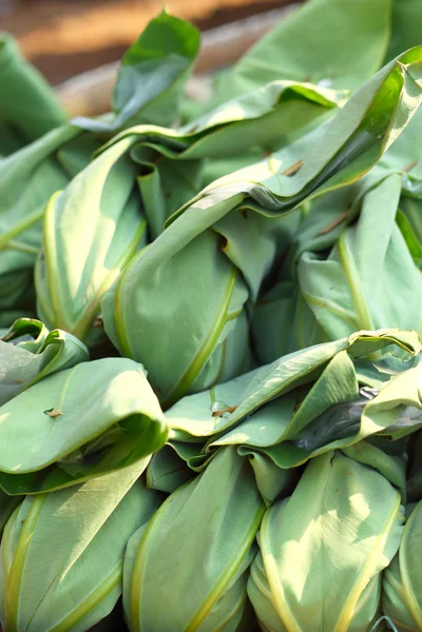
Query: width check, the leaf wrapped bundle near <197, 555> vs 200mm: is it wider
(yes/no)
Result: no
Query: Depth to the leaf wrapped bundle near <197, 555>, please. I need it in millimeters. No need to be exact.
Result: 819
